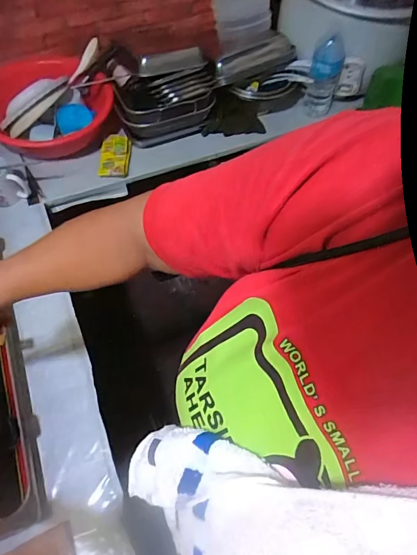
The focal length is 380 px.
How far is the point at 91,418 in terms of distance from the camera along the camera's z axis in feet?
2.312

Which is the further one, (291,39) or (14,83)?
(291,39)

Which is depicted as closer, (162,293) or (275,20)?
(162,293)

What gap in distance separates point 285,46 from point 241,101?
210mm

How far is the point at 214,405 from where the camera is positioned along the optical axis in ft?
0.885

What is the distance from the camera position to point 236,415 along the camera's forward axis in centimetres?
25.8

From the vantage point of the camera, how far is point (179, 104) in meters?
0.983

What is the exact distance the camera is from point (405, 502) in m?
0.165

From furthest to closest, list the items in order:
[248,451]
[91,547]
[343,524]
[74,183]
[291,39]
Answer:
[291,39] → [74,183] → [91,547] → [248,451] → [343,524]

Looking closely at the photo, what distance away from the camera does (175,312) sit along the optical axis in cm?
68.4

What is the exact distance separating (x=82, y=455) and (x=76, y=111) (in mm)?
839

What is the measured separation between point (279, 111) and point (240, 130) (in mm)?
141

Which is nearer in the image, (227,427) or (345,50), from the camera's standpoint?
(227,427)

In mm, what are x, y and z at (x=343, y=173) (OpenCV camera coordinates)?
(81, -62, 224)

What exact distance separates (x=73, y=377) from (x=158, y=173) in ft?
1.940

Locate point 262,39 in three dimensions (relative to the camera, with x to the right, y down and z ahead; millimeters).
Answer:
(157, -695, 1099)

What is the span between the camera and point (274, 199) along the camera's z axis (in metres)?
0.249

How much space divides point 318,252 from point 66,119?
3.220 ft

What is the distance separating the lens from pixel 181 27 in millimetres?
1231

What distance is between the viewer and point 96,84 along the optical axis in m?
1.058

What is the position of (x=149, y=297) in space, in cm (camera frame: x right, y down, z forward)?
(-10.4, 3.5, 66.3)

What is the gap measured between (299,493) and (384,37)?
126.4cm

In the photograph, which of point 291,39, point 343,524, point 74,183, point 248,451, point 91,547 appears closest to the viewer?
point 343,524
